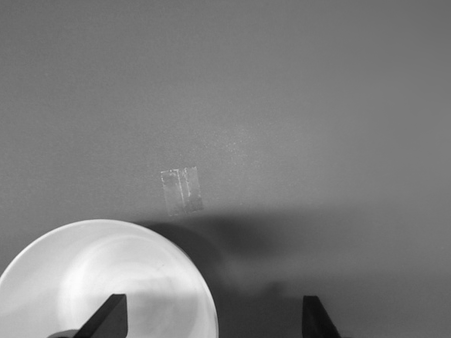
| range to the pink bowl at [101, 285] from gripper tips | 8.2 cm |
